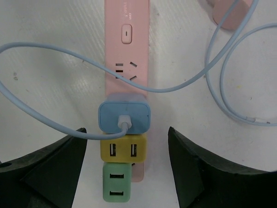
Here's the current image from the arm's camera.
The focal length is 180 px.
(1) In 3D, how far are the fingertips from the green adapter @ 116,183? Give it in m. Round it.
Solution: 0.05
(2) Estimate the distance between the fingertips and the blue adapter @ 109,115. Give it in m. Round it.
Solution: 0.02
(3) What forward advance puts the fingertips level with the pink power strip @ 126,46? Give it in m. Round it.
Solution: 0.08
(4) Depth of the yellow adapter @ 123,148 from the viewer? Give it in m. Round it.
Solution: 0.15
(5) With a tolerance of 0.04 metres, is the gripper pointed at the pink power strip @ 126,46?
Solution: Yes
